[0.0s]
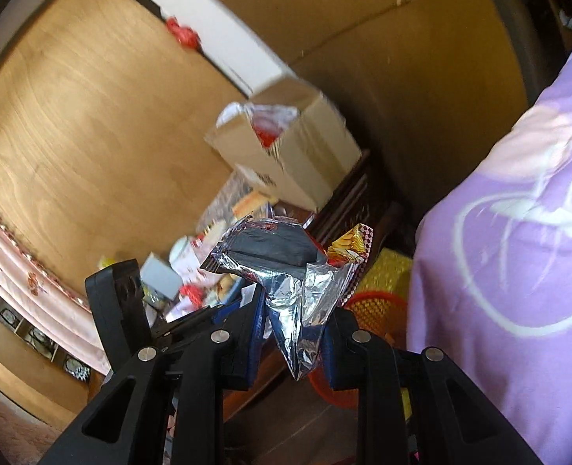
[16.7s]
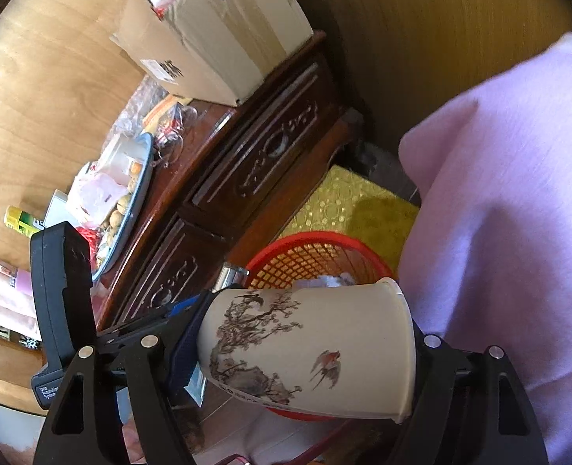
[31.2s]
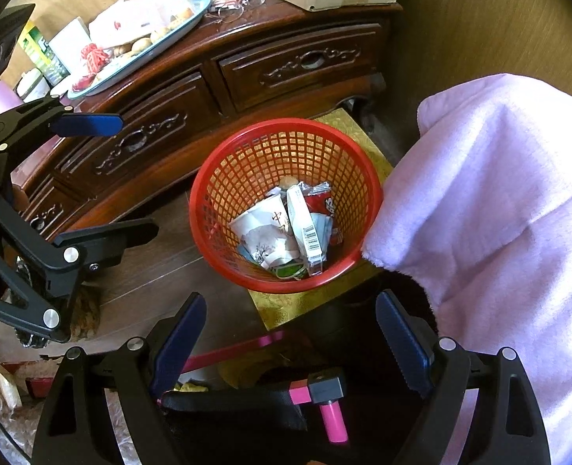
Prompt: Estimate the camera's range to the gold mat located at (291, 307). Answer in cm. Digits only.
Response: 38.3

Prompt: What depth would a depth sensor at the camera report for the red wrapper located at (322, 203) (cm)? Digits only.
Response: 31.3

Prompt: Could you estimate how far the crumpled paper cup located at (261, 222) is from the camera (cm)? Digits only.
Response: 29.7

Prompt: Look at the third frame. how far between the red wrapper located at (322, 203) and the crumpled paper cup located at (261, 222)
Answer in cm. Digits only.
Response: 8.4

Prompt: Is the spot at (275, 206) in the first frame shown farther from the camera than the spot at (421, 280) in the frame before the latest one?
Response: Yes.

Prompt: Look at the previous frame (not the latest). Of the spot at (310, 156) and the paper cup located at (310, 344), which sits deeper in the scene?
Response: spot at (310, 156)

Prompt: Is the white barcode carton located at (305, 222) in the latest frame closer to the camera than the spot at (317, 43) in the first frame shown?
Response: Yes.

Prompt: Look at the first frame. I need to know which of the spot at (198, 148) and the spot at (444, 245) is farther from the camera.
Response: spot at (198, 148)

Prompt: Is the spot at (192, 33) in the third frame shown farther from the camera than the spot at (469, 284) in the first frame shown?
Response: Yes.

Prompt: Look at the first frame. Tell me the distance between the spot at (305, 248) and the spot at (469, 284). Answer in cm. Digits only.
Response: 14.1

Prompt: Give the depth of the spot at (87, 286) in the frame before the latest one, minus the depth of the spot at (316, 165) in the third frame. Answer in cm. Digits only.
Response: -18.4

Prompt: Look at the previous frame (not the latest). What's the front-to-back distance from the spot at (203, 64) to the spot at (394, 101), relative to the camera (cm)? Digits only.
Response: 16.7

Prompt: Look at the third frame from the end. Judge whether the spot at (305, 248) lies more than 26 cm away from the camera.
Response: No.

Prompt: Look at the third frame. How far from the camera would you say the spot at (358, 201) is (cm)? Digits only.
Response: 28.0

